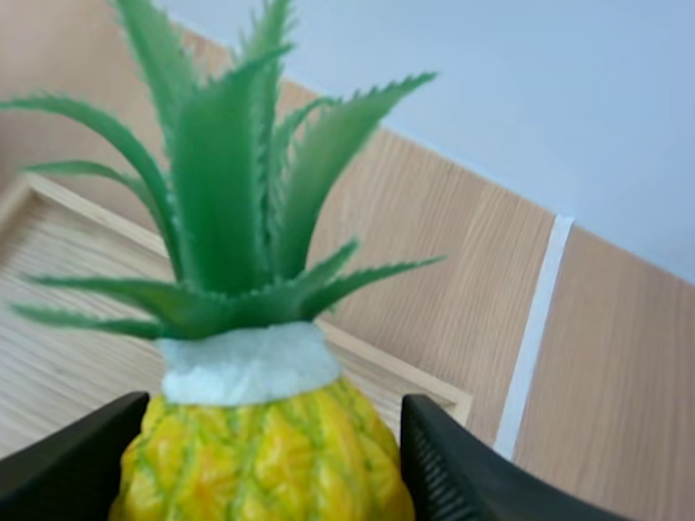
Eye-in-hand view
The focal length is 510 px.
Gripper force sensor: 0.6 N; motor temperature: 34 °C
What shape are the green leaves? They are long and pointed, with jagged edges.
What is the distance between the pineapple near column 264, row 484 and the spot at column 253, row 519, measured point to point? Somewhere around 5 mm.
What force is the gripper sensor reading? 0.6 N
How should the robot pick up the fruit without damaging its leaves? Grip it gently around the yellow body and keep the fingers clear of the leaves.
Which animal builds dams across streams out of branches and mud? The beaver
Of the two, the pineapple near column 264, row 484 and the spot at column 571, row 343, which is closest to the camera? Going with the pineapple near column 264, row 484.
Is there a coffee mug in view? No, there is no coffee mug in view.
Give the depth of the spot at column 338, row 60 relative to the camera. Its depth is about 316 mm.
